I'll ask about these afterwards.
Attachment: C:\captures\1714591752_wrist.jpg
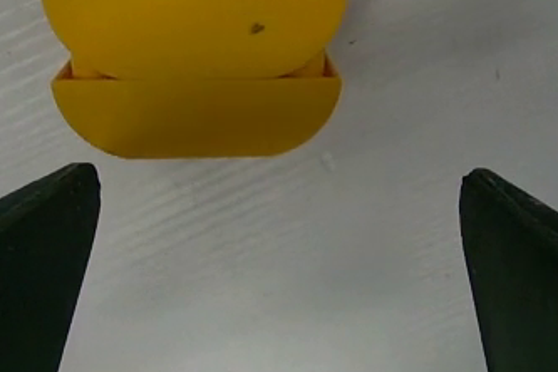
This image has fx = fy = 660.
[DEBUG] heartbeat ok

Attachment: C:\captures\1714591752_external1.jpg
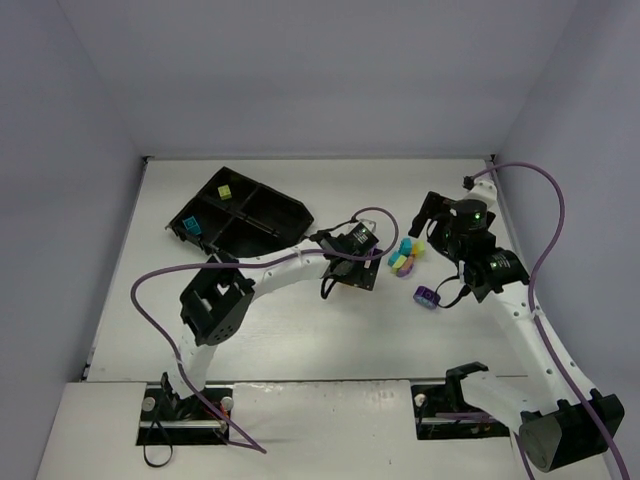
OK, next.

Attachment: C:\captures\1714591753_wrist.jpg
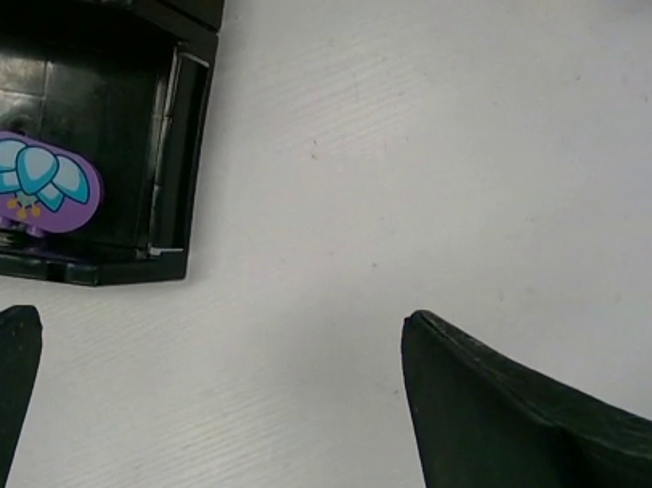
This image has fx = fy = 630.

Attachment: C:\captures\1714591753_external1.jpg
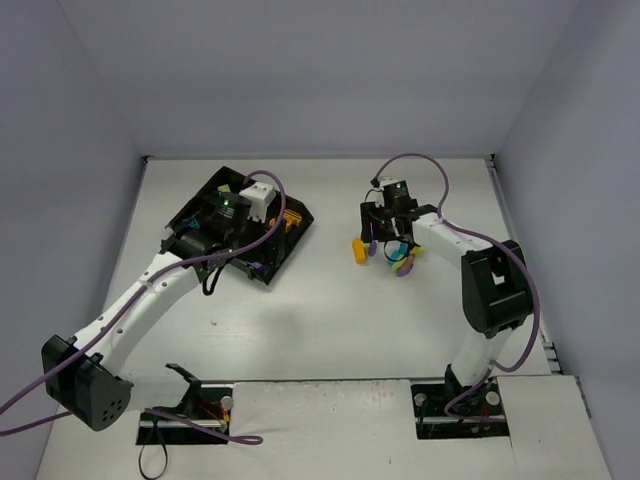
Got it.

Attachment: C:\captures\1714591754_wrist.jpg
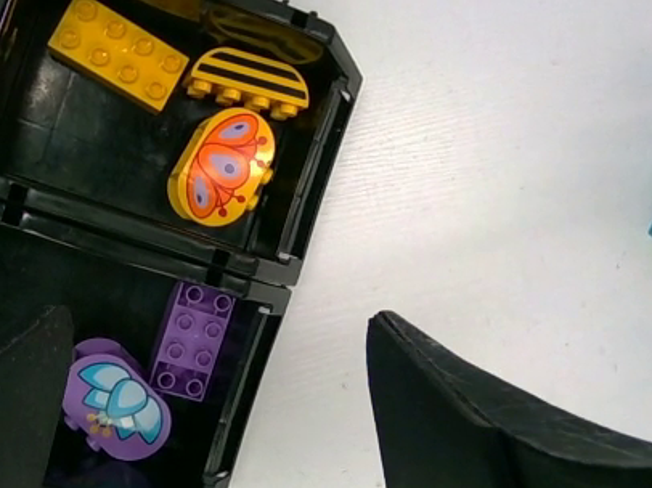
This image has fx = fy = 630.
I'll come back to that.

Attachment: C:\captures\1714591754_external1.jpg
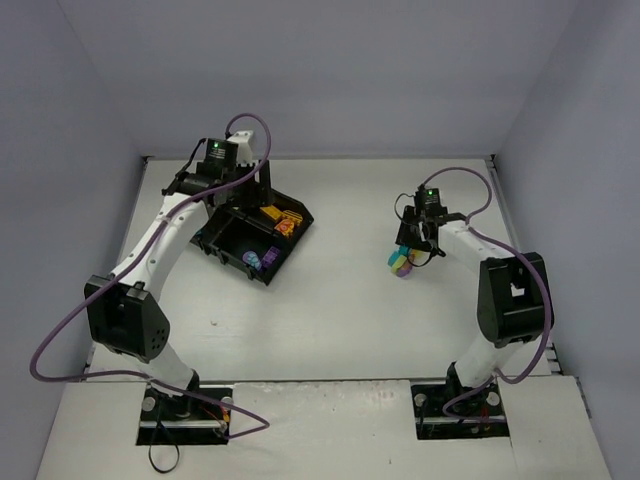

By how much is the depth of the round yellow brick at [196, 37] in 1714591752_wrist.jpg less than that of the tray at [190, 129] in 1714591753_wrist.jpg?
6.1 inches.

